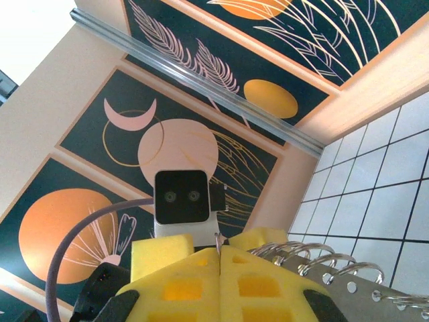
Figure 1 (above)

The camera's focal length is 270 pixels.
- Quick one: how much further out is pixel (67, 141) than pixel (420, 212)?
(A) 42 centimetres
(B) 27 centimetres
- A
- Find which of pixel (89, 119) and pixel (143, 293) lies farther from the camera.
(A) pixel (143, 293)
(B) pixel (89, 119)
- B
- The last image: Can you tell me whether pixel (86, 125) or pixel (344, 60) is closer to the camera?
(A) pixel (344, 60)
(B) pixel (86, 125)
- A
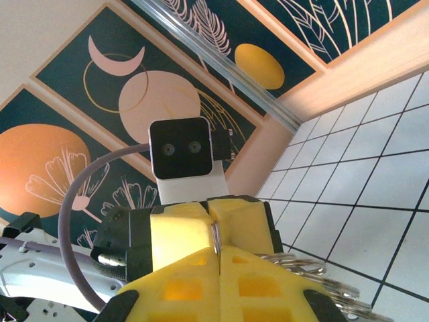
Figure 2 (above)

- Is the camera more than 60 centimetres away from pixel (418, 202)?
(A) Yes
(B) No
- B
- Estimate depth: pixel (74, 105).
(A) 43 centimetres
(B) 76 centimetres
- B
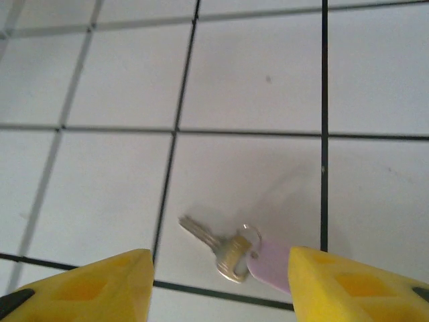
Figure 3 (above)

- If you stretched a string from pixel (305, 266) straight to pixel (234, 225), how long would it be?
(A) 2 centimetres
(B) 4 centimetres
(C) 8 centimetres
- C
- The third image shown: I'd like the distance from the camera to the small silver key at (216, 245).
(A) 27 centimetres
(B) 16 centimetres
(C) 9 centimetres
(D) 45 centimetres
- B
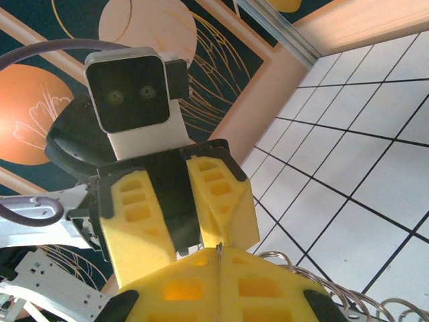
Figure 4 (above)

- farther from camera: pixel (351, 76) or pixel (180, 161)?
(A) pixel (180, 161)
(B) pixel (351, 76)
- B
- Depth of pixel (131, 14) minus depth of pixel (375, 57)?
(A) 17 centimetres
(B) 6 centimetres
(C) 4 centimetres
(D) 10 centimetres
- A
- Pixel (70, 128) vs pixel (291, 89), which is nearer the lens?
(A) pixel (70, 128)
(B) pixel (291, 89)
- A
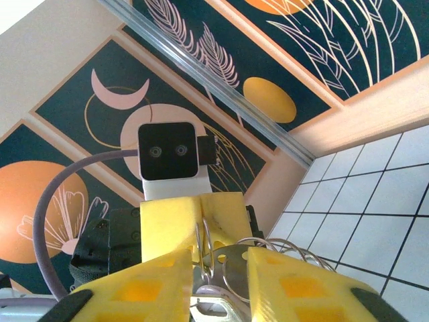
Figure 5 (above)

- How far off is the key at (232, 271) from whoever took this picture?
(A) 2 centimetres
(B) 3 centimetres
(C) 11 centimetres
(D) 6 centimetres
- C
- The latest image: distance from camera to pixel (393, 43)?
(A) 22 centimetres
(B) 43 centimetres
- B
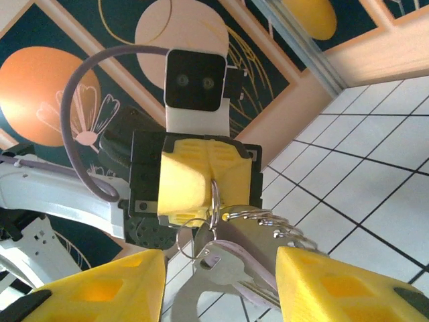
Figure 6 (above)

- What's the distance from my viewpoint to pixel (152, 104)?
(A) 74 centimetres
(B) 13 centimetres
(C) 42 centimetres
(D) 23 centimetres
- A
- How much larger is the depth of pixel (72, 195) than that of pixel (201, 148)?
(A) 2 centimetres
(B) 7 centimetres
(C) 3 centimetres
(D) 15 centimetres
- D
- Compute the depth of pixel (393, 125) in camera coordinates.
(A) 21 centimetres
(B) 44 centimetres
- B
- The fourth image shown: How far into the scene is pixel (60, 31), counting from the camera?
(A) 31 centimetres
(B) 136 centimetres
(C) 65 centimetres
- C
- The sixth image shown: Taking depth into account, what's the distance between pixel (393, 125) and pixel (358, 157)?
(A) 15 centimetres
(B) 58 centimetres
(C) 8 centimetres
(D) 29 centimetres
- C
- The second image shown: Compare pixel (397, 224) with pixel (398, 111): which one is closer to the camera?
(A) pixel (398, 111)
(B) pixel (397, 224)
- B
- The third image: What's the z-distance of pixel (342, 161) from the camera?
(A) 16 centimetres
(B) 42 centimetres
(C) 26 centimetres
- A
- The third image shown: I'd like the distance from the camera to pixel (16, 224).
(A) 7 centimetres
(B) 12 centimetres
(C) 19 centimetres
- C
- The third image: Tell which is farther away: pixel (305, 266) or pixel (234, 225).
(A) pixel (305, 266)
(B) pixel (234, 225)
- B
